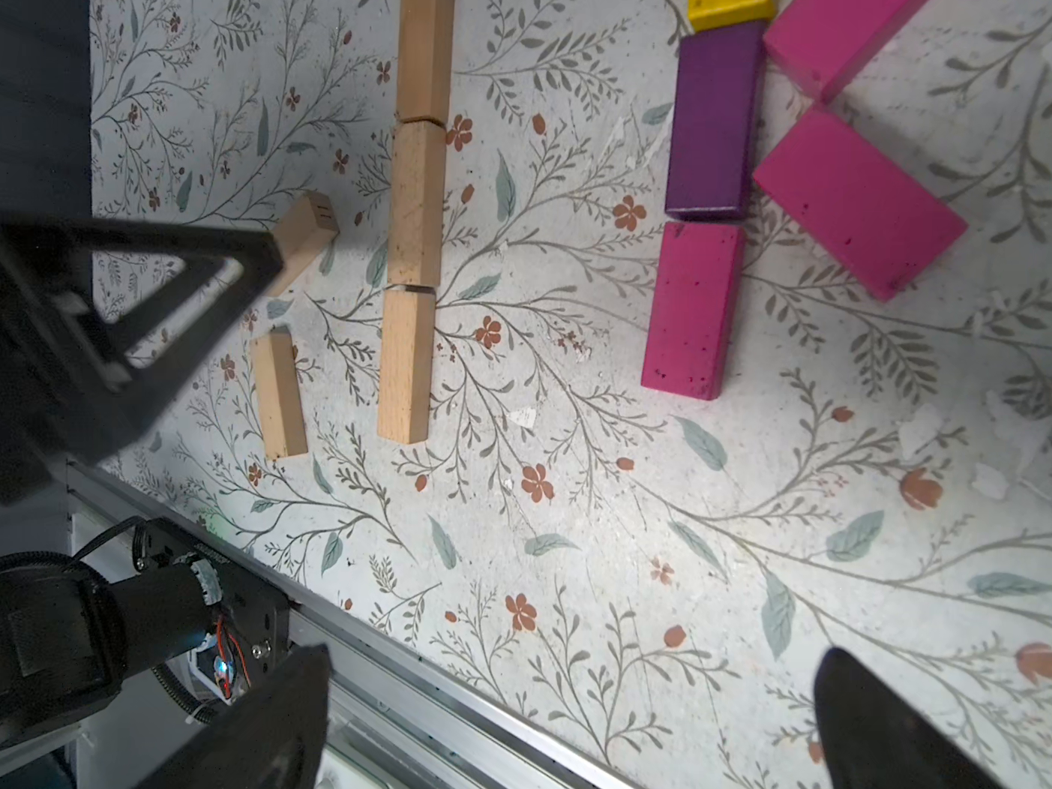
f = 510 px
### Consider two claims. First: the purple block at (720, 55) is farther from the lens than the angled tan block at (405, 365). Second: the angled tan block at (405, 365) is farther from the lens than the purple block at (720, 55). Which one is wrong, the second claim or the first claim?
the first claim

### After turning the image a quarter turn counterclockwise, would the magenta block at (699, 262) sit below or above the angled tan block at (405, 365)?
above

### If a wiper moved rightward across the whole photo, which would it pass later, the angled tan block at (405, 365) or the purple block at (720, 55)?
the purple block

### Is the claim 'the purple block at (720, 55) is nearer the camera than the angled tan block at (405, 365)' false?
no

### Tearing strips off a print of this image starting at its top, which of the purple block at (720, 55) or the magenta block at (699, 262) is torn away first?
the purple block

